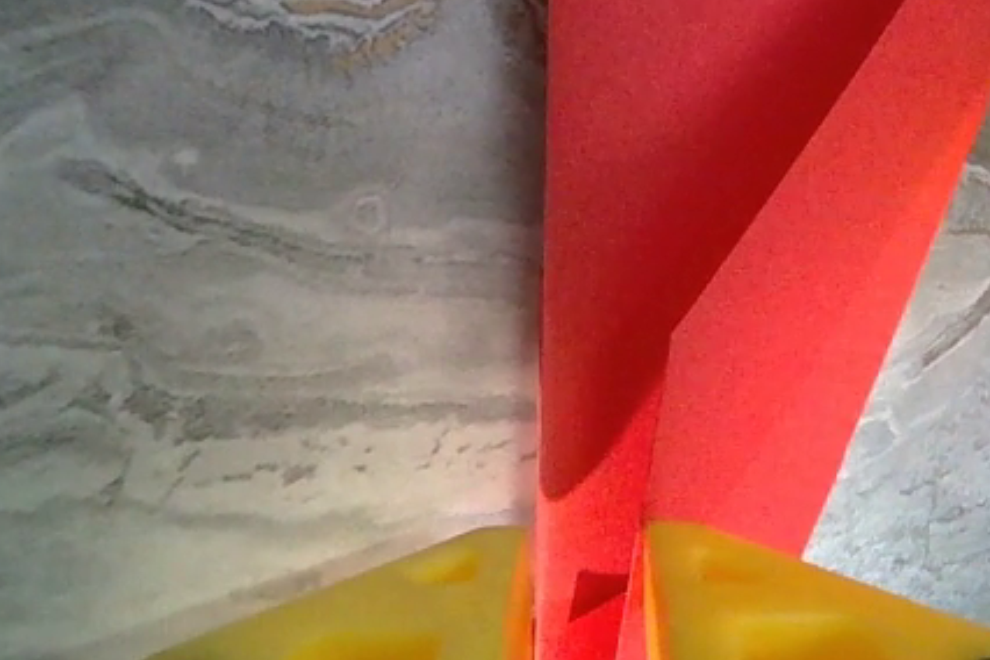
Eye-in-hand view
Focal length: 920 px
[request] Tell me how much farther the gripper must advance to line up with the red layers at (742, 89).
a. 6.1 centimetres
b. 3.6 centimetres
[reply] b
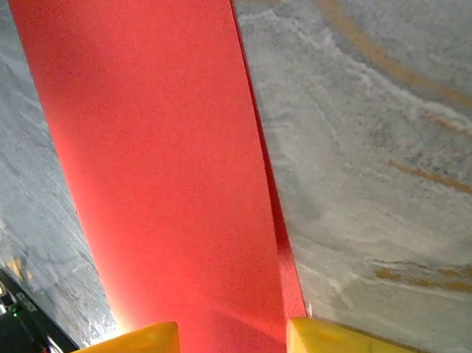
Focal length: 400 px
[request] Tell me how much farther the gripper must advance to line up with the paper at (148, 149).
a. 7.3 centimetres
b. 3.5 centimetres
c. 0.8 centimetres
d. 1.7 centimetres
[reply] b
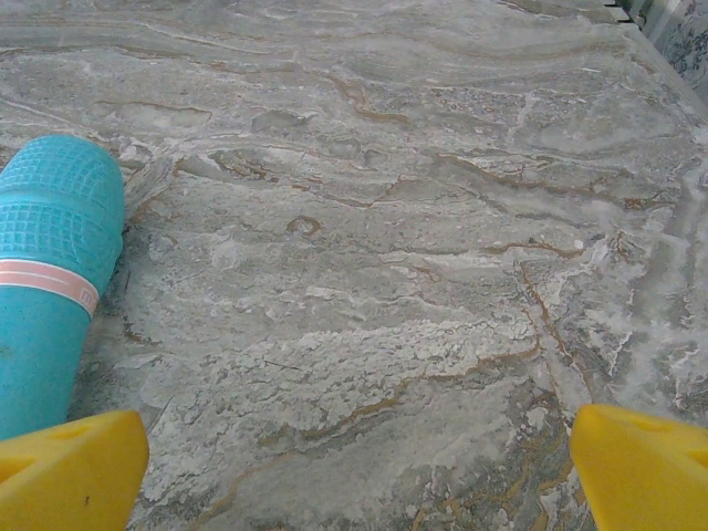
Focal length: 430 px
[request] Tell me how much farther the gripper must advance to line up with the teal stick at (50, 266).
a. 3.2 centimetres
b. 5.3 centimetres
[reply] b
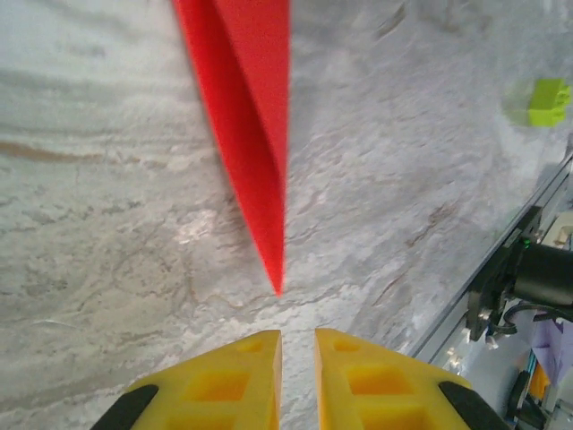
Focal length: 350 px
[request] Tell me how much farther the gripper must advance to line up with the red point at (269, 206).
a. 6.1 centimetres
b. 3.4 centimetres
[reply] b
